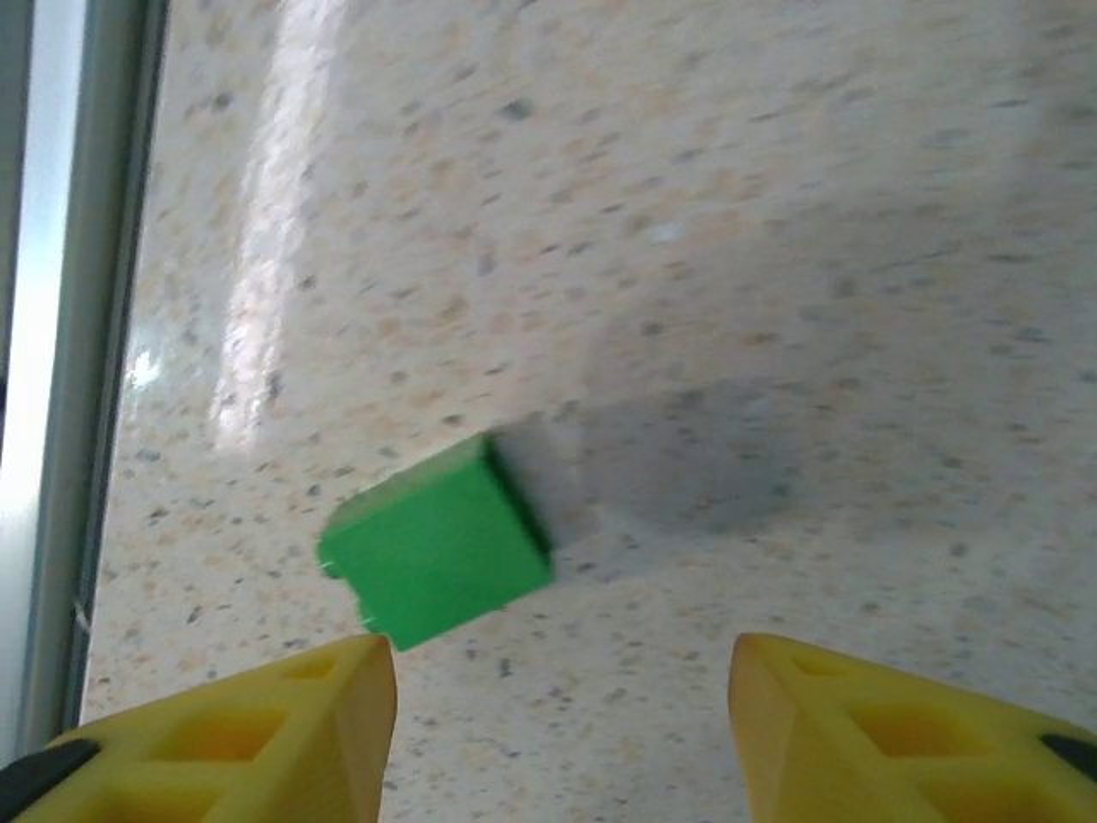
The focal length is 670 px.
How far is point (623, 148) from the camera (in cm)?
12.5
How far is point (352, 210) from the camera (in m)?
0.128
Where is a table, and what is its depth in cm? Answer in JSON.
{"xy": [257, 258], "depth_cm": 13.0}
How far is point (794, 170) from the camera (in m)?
0.127
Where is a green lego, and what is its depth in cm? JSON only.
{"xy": [439, 539], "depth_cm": 13.5}
